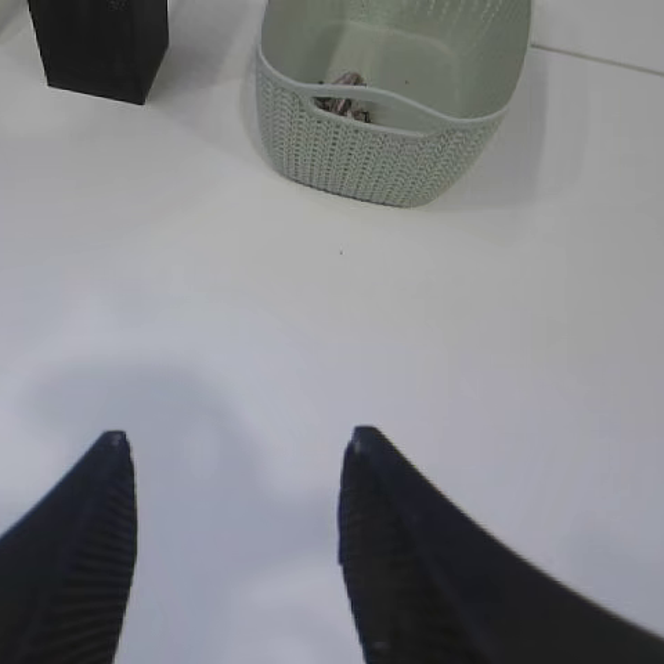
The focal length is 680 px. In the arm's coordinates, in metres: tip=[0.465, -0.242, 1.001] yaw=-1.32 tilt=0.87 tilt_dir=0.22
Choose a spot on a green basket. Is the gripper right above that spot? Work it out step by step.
Green basket: pixel (392, 132)
Going straight down, the gripper lands at: (209, 563)
Gap right in the picture ≈ 0.098 m
Gap up in the picture ≈ 0.214 m
Picture right, in the arm's axes = (cos(yaw), sin(yaw)) = (cos(-1.32), sin(-1.32)) = (0.248, -0.969)
Picture up, in the arm's axes = (-sin(yaw), cos(yaw)) = (0.969, 0.248)
Move = gap right × picture right + gap up × picture up = 0.098 × (0.248, -0.969) + 0.214 × (0.969, 0.248) = (0.232, -0.042) m
Target = tip + move = (0.465, -0.242) + (0.232, -0.042) = (0.697, -0.284) m
Distance to move = √(0.232² + (-0.042)²) = 0.236 m
Lined up (within 0.02 m)? 0.236 ≥ 0.02, so no
